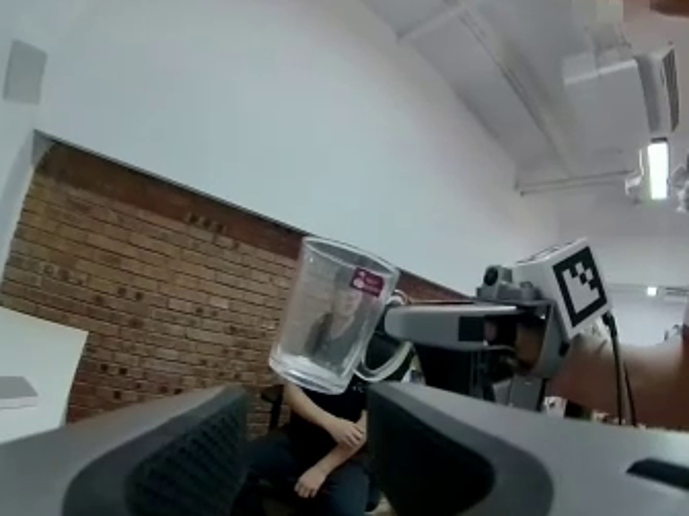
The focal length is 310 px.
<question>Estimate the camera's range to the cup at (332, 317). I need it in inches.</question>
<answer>8.2 inches</answer>
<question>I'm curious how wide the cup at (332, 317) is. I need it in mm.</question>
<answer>64 millimeters</answer>
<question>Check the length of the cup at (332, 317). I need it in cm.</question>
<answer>10.4 centimeters</answer>
